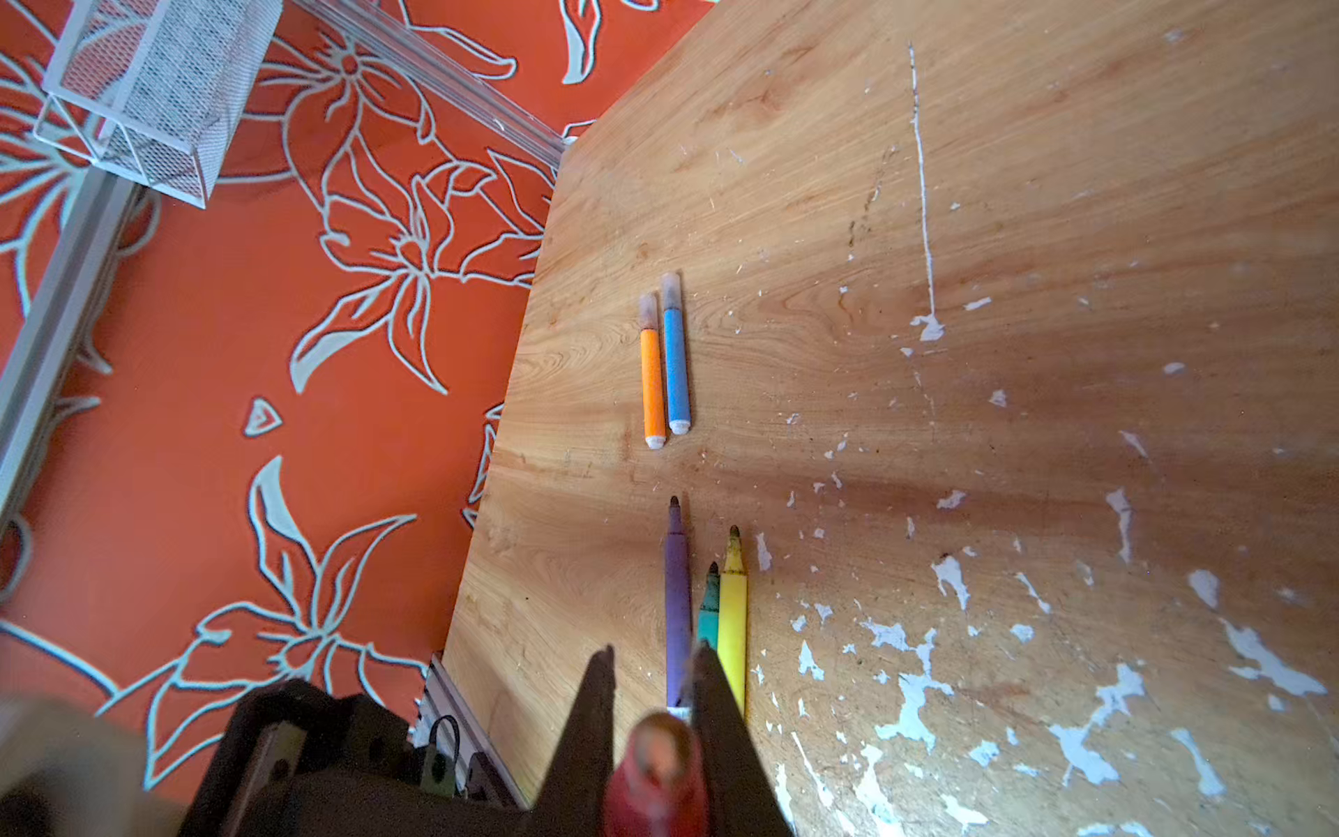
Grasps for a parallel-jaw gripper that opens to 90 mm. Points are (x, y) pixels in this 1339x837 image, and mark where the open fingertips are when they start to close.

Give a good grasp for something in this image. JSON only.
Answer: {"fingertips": [[699, 594], [764, 607]]}

